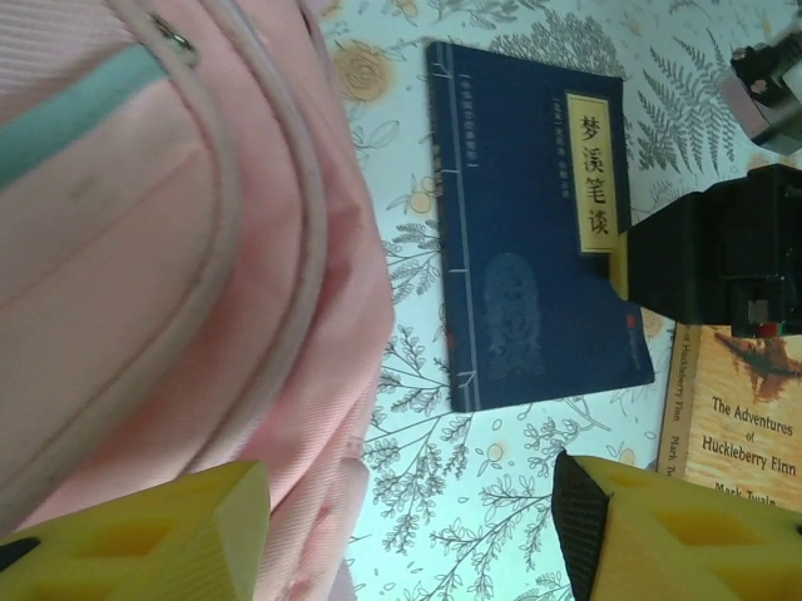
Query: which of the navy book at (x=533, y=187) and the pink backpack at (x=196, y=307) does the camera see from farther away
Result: the navy book
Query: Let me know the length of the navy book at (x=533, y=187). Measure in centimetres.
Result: 18.5 cm
